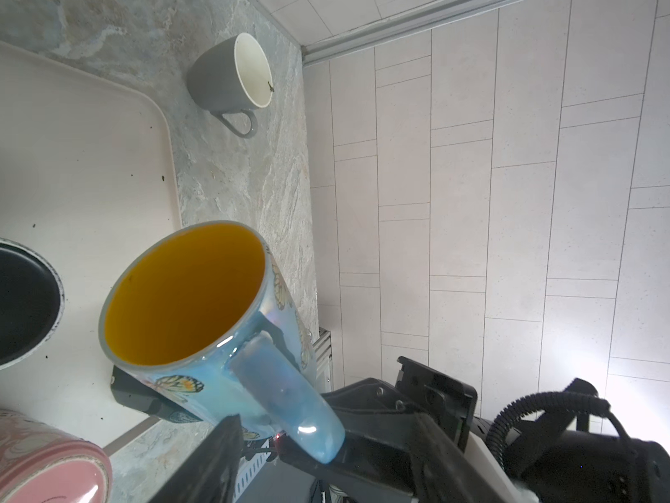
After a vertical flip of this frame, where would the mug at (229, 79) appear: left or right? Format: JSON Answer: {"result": "left"}
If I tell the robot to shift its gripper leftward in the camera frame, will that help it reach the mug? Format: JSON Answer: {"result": "yes"}
